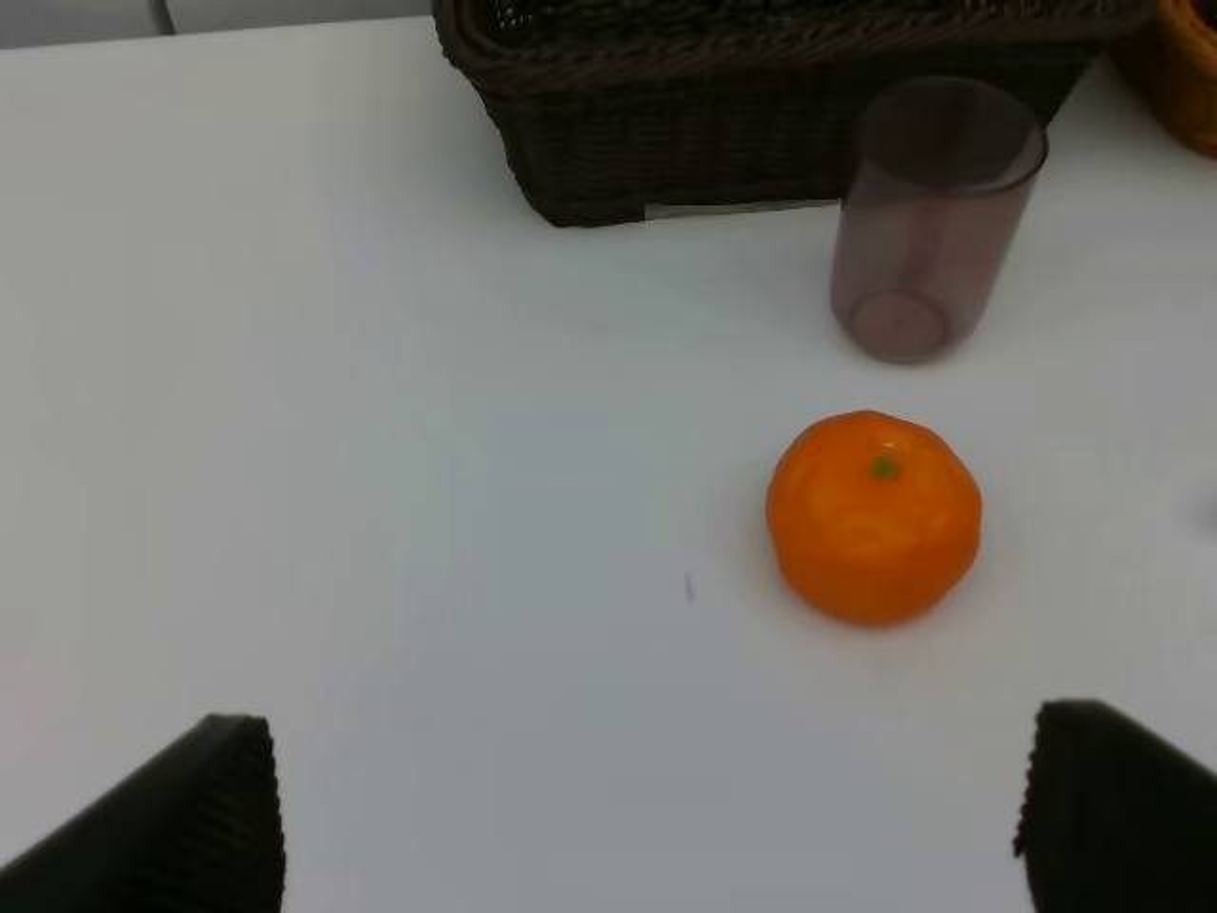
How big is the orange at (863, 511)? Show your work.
Actual span ≈ 7.4 cm
Opposite edges: (794, 441), (944, 592)
Span in pixels = √((944 − 794)² + (592 − 441)²) = 213 px
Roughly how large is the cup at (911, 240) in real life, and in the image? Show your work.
Actual span ≈ 11.5 cm
Opposite edges: (867, 353), (976, 80)
Span in pixels = √((976 − 867)² + (353 − 80)²) = 294 px
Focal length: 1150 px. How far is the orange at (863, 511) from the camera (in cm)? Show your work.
Depth = focal length × actual span / span in pixels = 1150 × 7.4 / 213 = 40.0 cm
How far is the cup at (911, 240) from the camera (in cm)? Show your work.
Depth = focal length × actual span / span in pixels = 1150 × 11.5 / 294 = 45.0 cm
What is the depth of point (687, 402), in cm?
48.8
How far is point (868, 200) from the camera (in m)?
0.444
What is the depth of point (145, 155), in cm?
58.3
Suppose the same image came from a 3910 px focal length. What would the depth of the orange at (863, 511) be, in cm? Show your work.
Depth = focal length × actual span / span in pixels = 3910 × 7.4 / 213 = 135.8 cm
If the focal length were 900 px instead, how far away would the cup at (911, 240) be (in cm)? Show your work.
Depth = focal length × actual span / span in pixels = 900 × 11.5 / 294 = 35.2 cm
